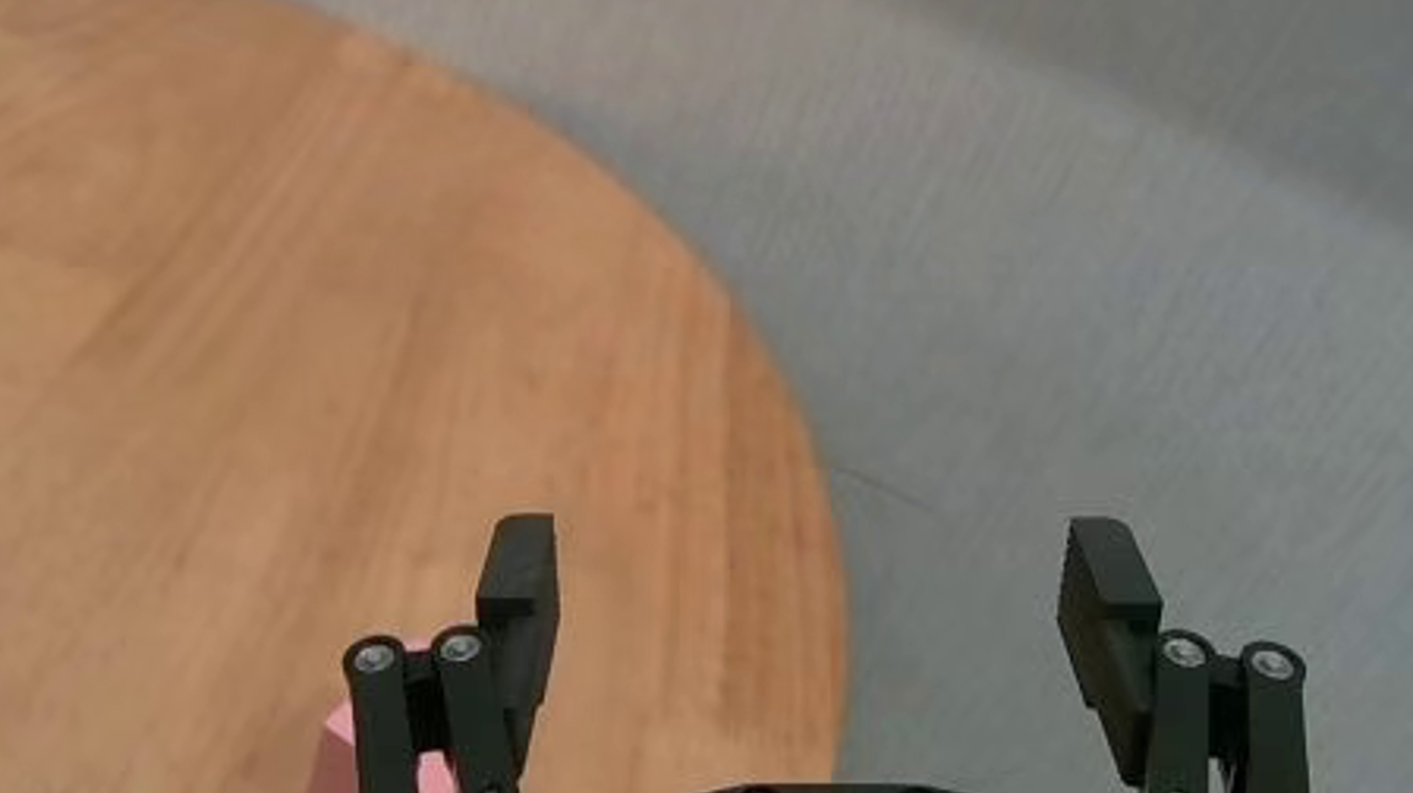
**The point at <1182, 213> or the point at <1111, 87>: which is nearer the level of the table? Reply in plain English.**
It's the point at <1182, 213>.

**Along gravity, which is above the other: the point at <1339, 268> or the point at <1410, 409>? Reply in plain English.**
The point at <1339, 268> is higher.

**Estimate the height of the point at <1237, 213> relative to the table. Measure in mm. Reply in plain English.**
Its height is 88 millimeters.

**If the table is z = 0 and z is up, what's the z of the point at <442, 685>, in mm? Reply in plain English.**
It's 138 millimeters up.

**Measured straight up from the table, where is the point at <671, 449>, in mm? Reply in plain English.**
Its height is 0 millimeters.

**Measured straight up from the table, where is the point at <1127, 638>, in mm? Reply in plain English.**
Its height is 159 millimeters.

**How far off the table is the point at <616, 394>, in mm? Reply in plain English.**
It's 0 millimeters up.

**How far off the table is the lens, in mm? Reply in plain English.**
It's 251 millimeters up.

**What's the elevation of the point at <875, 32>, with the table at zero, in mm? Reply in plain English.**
It's 97 millimeters up.

